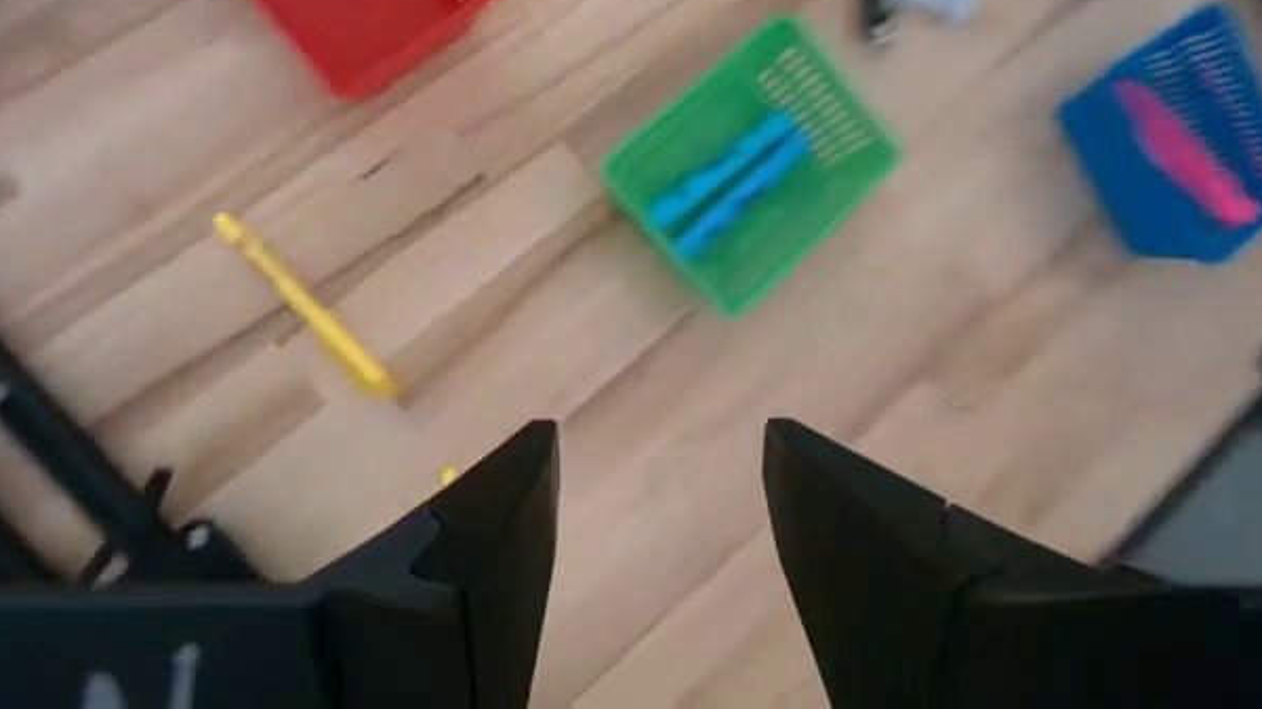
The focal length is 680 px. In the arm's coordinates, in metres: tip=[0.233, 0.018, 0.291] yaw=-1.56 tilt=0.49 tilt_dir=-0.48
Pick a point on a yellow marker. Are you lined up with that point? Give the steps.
Yellow marker: pixel (369, 371)
Spot straight below the gripper: (499, 410)
Gap right in the picture ~ -0.075 m
Gap up in the picture ~ 0.023 m
Picture right, in the arm's axes = (cos(yaw), sin(yaw)) = (cos(-1.56), sin(-1.56)) = (0.011, -1.000)
Picture up, in the arm's axes = (-sin(yaw), cos(yaw)) = (1.000, 0.011)
Move = gap right * picture right + gap up * picture up = -0.075 * (0.011, -1.000) + 0.023 * (1.000, 0.011) = (0.022, 0.075) m
Goal = tip + move = (0.233, 0.018) + (0.022, 0.075) = (0.255, 0.093) m
Length of the move = sqrt(0.022**2 + 0.075**2) = 0.078 m
Lined up (within 0.02 m)? 0.078 >= 0.02, so no
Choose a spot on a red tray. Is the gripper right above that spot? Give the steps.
Red tray: pixel (369, 7)
Spot straight below the gripper: (499, 410)
Gap right in the picture ~ -0.079 m
Gap up in the picture ~ 0.236 m
Picture right, in the arm's axes = (cos(yaw), sin(yaw)) = (cos(-1.56), sin(-1.56)) = (0.011, -1.000)
Picture up, in the arm's axes = (-sin(yaw), cos(yaw)) = (1.000, 0.011)
Move = gap right * picture right + gap up * picture up = -0.079 * (0.011, -1.000) + 0.236 * (1.000, 0.011) = (0.235, 0.082) m
Goal = tip + move = (0.233, 0.018) + (0.235, 0.082) = (0.468, 0.100) m
Length of the move = sqrt(0.235**2 + 0.082**2) = 0.249 m
Lined up (within 0.02 m)? 0.249 >= 0.02, so no
